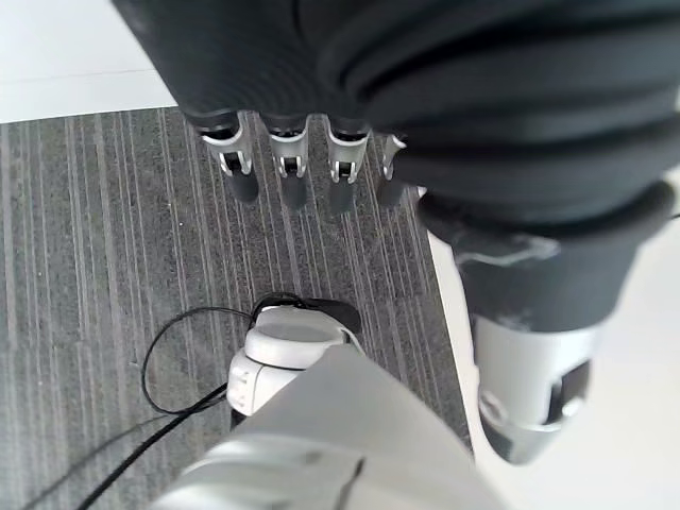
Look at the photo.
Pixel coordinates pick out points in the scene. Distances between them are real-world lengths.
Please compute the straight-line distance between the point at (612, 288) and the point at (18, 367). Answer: 77.2 centimeters
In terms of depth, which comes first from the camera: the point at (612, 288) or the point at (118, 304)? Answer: The point at (612, 288)
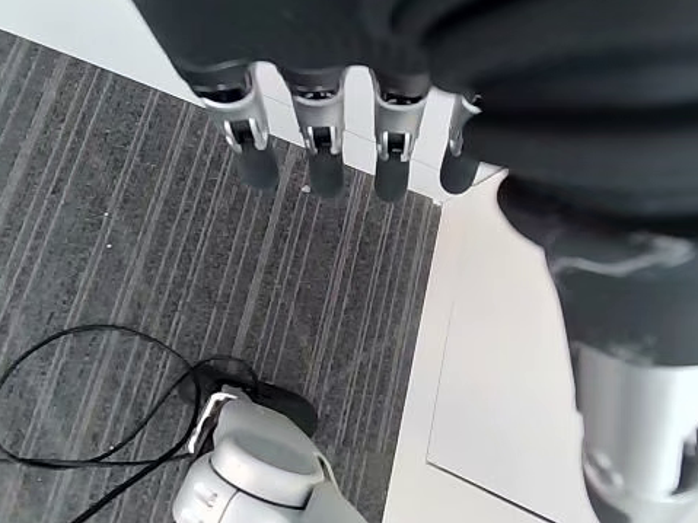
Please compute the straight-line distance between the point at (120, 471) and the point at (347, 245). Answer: 41.4 centimeters
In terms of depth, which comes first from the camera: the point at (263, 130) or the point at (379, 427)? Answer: The point at (263, 130)
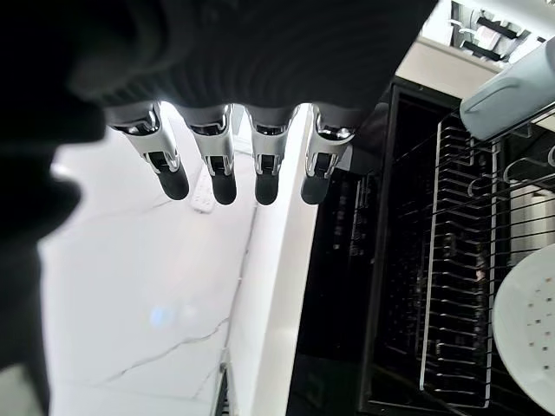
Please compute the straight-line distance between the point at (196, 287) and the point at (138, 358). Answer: 21.0 centimeters
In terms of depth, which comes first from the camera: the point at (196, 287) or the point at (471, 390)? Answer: The point at (471, 390)
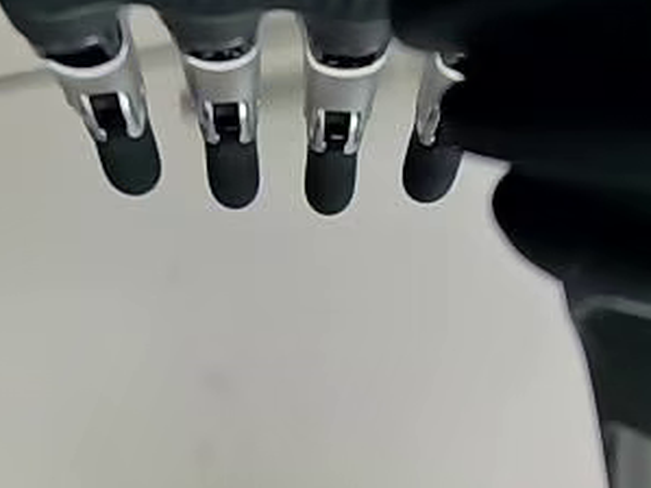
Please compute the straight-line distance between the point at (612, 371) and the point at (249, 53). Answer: 10.6 centimeters
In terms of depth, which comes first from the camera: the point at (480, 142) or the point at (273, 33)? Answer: The point at (480, 142)
